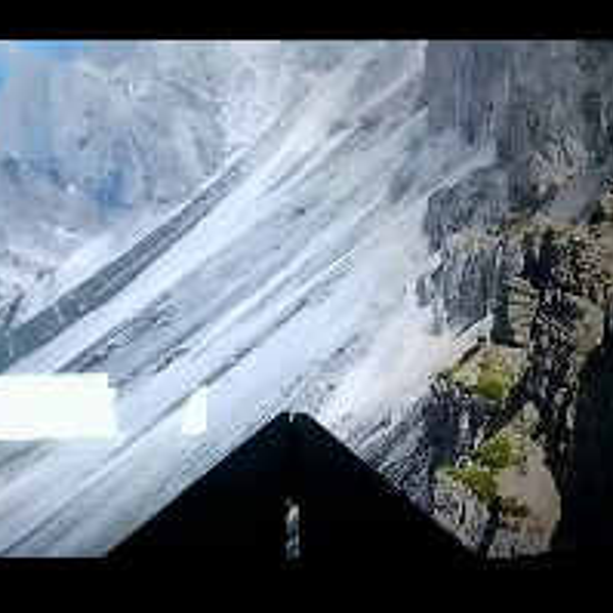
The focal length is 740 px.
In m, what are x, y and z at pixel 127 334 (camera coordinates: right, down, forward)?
(-0.099, 0.015, 0.409)

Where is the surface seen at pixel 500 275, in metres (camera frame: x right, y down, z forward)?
(0.117, -0.019, 0.450)

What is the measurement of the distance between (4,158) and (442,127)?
247 mm

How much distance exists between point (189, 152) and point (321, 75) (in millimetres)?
88

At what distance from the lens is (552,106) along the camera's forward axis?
450 millimetres

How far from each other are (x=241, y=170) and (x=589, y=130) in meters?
0.213

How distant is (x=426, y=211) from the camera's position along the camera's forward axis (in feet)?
1.438

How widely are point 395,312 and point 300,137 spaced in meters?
0.116

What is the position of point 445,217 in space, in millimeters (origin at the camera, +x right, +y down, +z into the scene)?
(82, -53, 440)

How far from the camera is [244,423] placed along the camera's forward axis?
1.394ft

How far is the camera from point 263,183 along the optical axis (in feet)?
1.376

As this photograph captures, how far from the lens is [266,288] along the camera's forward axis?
42.3 centimetres

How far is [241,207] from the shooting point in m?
0.418

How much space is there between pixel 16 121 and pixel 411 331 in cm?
24.9

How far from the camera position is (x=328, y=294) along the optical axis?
0.430 m

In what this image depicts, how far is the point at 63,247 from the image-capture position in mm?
400

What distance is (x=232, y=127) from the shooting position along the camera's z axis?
1.360 ft

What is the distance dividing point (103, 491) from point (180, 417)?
59 mm
